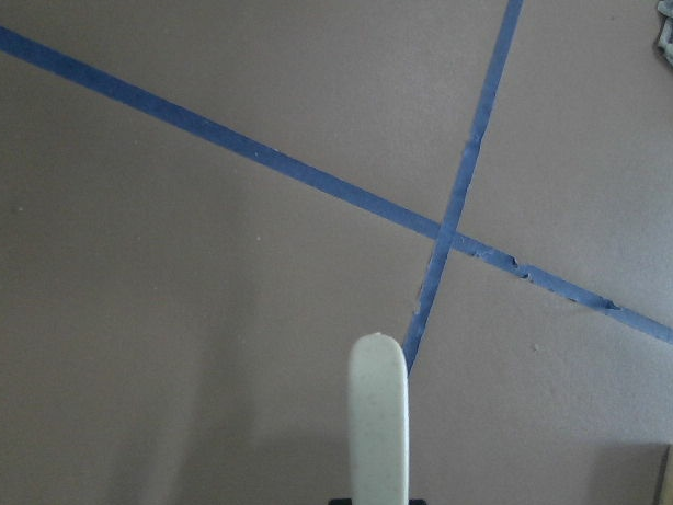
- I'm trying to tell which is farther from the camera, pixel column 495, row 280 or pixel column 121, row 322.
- pixel column 495, row 280
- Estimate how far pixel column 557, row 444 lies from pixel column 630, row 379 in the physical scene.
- 7.0 centimetres
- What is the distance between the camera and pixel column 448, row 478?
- 28.0 centimetres
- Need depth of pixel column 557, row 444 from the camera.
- 30.6 centimetres
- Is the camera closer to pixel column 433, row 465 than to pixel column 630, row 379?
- yes
